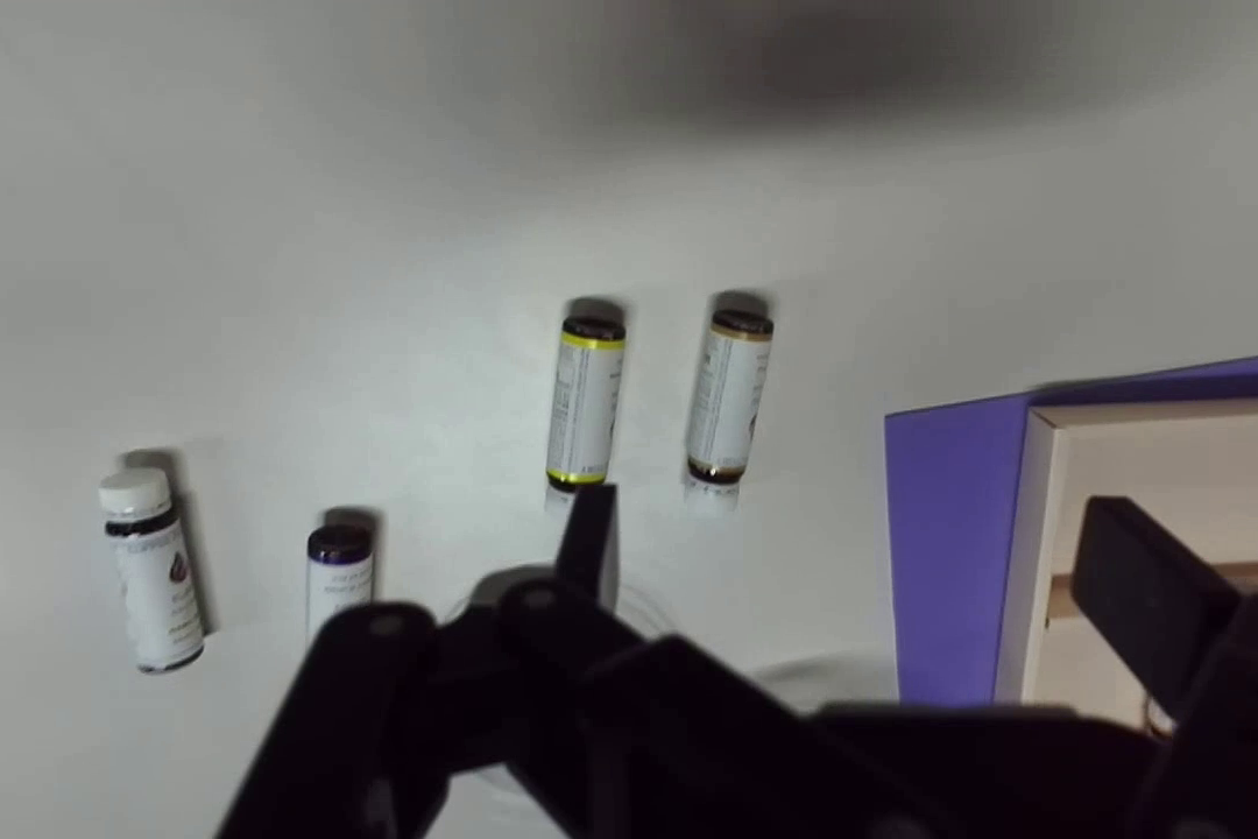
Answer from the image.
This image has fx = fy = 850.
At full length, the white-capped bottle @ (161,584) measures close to 3.2 inches.
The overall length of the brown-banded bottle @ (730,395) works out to 3.4 inches.
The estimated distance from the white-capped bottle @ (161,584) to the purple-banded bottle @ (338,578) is 2.5 inches.
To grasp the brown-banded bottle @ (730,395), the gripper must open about 1.0 inches.
